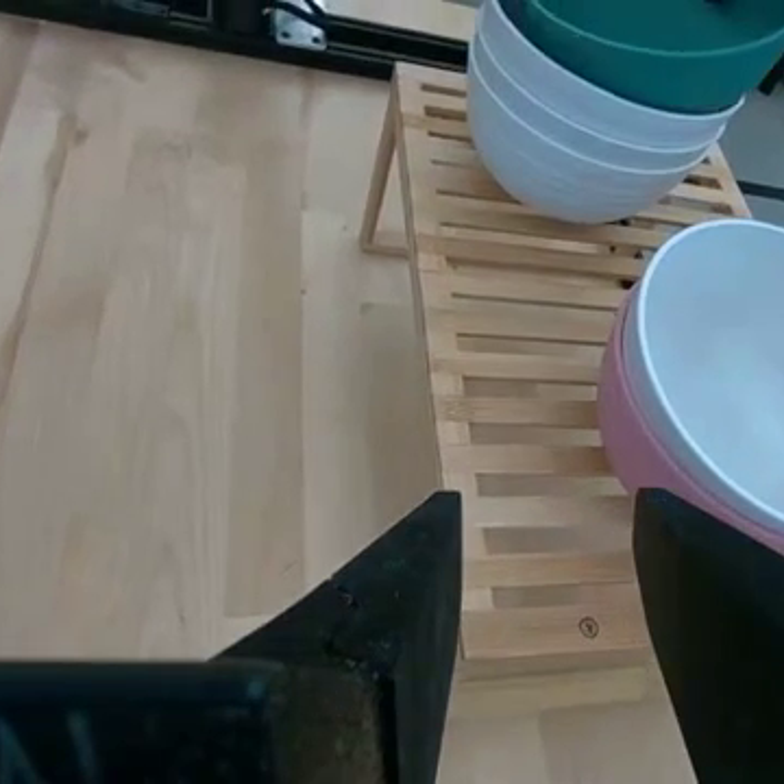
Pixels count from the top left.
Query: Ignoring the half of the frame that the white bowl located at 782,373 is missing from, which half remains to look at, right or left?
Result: Right
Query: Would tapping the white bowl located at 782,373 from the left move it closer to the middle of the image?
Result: No
